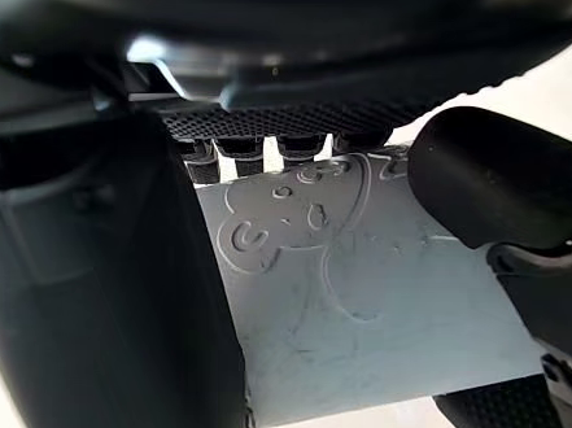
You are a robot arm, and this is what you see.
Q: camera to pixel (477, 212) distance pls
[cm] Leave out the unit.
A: 7.1
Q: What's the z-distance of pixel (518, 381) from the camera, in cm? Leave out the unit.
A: 10.8
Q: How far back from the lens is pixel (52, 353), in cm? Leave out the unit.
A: 4.5
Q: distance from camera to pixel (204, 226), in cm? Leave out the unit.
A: 6.2
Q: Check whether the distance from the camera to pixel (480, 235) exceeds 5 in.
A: No
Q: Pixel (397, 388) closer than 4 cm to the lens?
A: No
